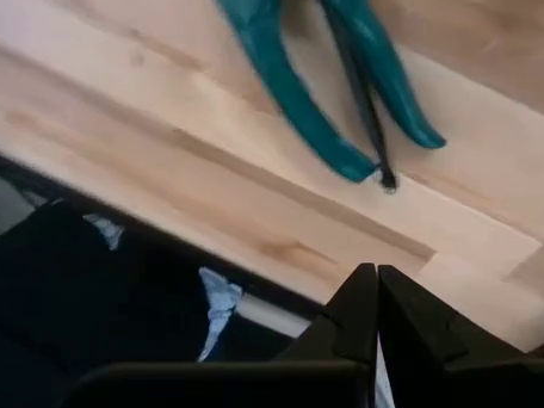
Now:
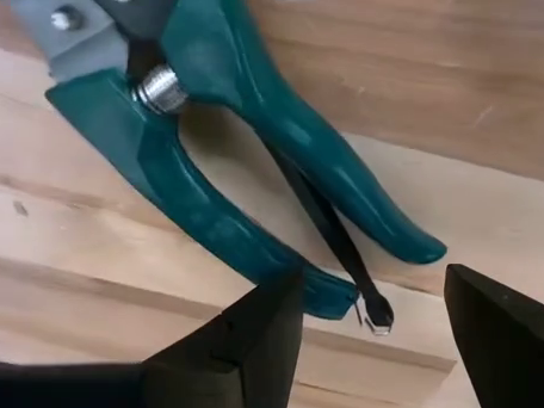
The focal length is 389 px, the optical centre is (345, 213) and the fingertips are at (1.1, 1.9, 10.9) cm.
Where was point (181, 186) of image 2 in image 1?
[273, 48]
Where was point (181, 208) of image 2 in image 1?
[267, 63]
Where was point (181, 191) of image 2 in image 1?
[271, 51]
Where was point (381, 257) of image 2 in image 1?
[399, 143]
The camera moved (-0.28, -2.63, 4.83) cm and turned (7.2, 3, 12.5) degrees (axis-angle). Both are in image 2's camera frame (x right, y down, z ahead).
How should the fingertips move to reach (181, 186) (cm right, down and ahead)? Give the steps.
In image 1: (273, 48)
Lens distortion: small
Corrected for the turn = (273, 48) rotated by (-7.2, -3, -12.5) degrees = (227, 122)
Disparity in y = 122 − 186 = -64 px
Pixels from centre = 122 − 213 = -91 px
Depth = (focal length × move down − pixels from centre × move ahead) ÷ disparity = (389 × (-2.63) − (-91) × 4.83) ÷ (-64) = (-1023.07 − (-439.53)) ÷ (-64) = -583.54 ÷ (-64) = 9.1 cm
Right of the camera = (x − centre x) × depth ÷ focal length = (181 − 345) × 9.1 ÷ 389 = -3.8 cm
Down from the camera = (y − centre y) × depth ÷ focal length = (186 − 213) × 9.1 ÷ 389 = -0.6 cm
Offset = (right, down, depth) − fingertips = (-3.8, -0.6, 9.1) − (1.1, 1.9, 10.9) = (-4.9, -2.5, -1.8) cm
Between the fingers? no
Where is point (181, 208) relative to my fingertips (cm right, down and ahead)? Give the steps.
In image 1: (267, 63)
Lens distortion: small
Corrected for the turn = (267, 63) rotated by (-7.2, -3, -12.5) degrees = (224, 137)
Disparity in y = 137 − 208 = -71 px
Pixels from centre = 137 − 213 = -76 px
Depth = (focal length × move down − pixels from centre × move ahead) ÷ disparity = (389 × (-2.63) − (-76) × 4.83) ÷ (-71) = (-1023.07 − (-367.08)) ÷ (-71) = -655.99 ÷ (-71) = 9.2 cm
Right of the camera = (x − centre x) × depth ÷ focal length = (181 − 345) × 9.2 ÷ 389 = -3.9 cm
Down from the camera = (y − centre y) × depth ÷ focal length = (208 − 213) × 9.2 ÷ 389 = -0.1 cm
Offset = (right, down, depth) − fingertips = (-3.9, -0.1, 9.2) − (1.1, 1.9, 10.9) = (-5.0, -2.0, -1.7) cm
Between the fingers? no
